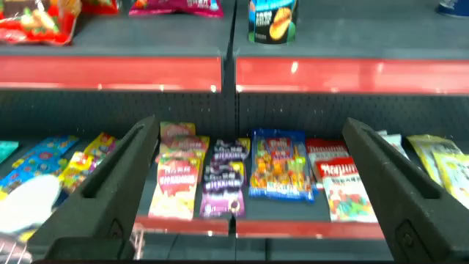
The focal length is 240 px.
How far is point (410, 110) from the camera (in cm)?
69.3
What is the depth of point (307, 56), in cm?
27.9
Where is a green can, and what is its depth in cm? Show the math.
Position in the image: (272, 20)
Edge pixels: (248, 22), (295, 22)
Span in the image = 295 - 248 = 47 px
Physical span ≈ 5.9 cm
Distance from the camera = focal length × physical span / span in the image = 240 × 5.9 / 47 = 30.1 cm
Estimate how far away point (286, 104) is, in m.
0.682
